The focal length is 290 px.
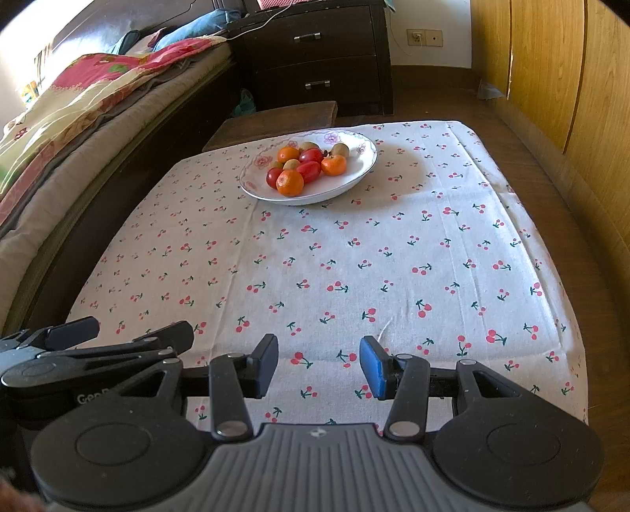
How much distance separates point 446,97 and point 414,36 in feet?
1.148

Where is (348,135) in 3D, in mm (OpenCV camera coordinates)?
(45, -203, 397)

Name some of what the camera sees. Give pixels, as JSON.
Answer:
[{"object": "plate", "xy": [354, 177]}]

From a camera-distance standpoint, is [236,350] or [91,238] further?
[91,238]

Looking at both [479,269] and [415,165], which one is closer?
[479,269]

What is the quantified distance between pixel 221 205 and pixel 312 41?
0.825 m

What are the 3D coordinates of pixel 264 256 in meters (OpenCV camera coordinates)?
(-0.057, -0.018, 0.310)

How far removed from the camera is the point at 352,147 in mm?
393

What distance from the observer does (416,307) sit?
23.8 centimetres

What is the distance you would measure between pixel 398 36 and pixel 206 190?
4.130 ft

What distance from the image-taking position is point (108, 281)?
33.2 centimetres

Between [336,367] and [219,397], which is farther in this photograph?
[336,367]

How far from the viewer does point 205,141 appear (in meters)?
0.728

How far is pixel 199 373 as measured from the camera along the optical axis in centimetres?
8.3

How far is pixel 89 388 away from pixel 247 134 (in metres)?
0.574

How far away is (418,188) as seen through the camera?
33.5 cm

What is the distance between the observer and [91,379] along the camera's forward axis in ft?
0.273

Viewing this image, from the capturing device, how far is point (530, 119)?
68.1 cm
